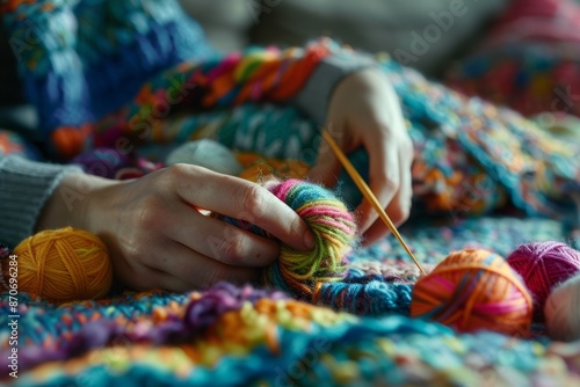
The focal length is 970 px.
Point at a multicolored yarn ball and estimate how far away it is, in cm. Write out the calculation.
Pixel: (325, 238)
Edge pixels: (306, 298), (317, 184)
Apparent size = sqrt((317 - 306)^2 + (298 - 184)^2) = 115 px
Physical size: about 6.9 cm
Distance from the camera = focal length * physical size / apparent size = 970 * 6.9 / 115 = 58.2 cm
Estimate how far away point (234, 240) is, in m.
0.572
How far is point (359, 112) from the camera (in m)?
0.741
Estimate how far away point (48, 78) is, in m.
0.838
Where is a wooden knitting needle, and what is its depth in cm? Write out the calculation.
Pixel: (368, 195)
Edge pixels: (323, 130), (425, 274)
Apparent size = sqrt((425 - 323)^2 + (274 - 130)^2) = 176 px
Physical size: about 12.2 cm
Distance from the camera = focal length * physical size / apparent size = 970 * 12.2 / 176 = 67.2 cm
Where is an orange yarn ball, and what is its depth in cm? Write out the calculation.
Pixel: (473, 294)
Edge pixels: (415, 285), (531, 304)
Apparent size = sqrt((531 - 415)^2 + (304 - 285)^2) = 118 px
Physical size: about 6.4 cm
Distance from the camera = focal length * physical size / apparent size = 970 * 6.4 / 118 = 52.6 cm
